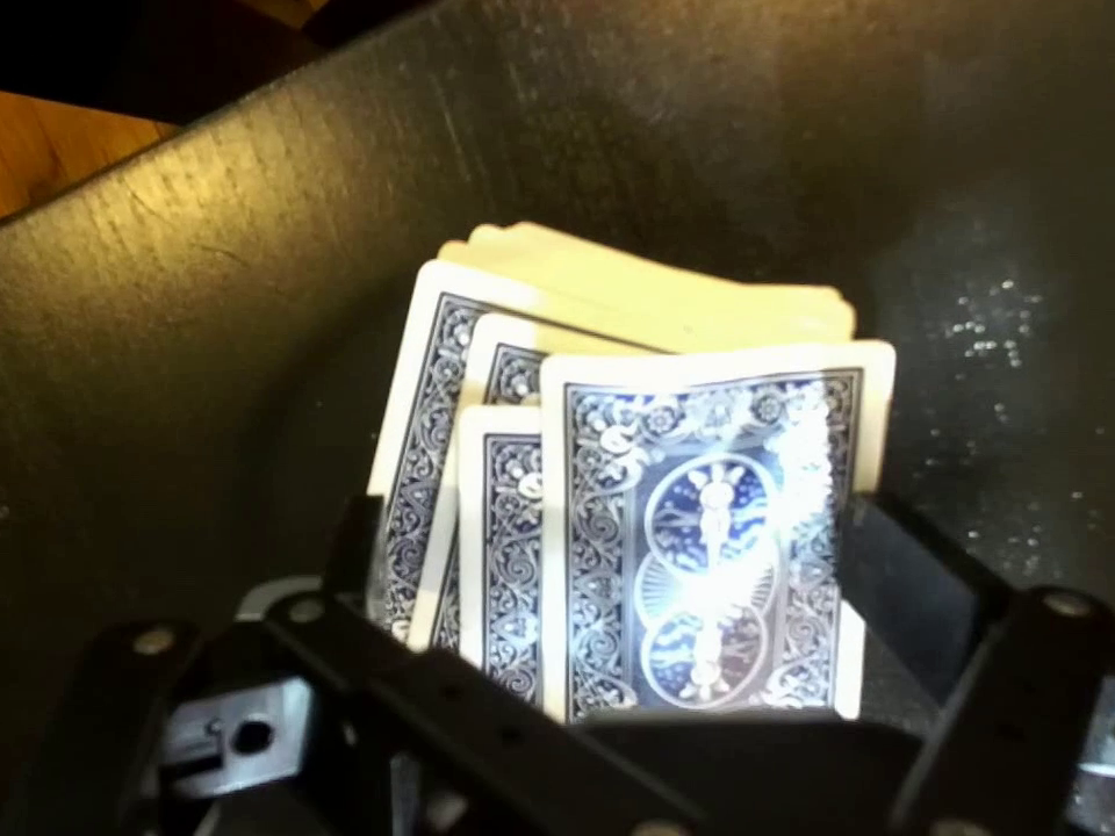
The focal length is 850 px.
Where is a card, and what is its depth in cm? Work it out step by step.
Position in the image: (711, 448)
Edges: (543, 531), (835, 530)
Span in pixels = √((835 - 543)² + (531 - 530)²) = 292 px
True span ≈ 5.2 cm
Depth = focal length × true span / span in pixels = 850 × 5.2 / 292 = 15.1 cm
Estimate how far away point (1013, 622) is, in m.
0.11
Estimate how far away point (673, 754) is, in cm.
8.9
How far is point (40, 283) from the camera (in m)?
0.18
